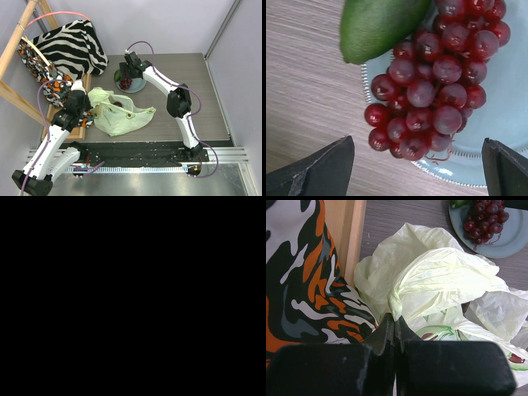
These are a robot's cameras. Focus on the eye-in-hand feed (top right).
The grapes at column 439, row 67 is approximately 2 cm in width.
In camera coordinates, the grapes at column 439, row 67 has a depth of 19 cm.
